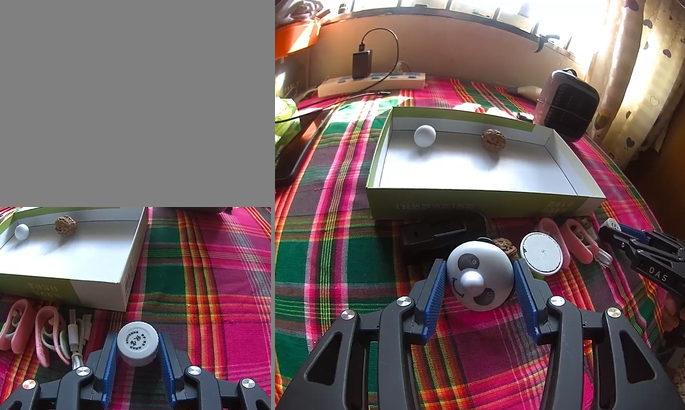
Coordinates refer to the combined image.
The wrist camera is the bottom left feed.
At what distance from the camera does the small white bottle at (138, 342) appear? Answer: 109 millimeters
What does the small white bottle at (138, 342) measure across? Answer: 26 millimeters
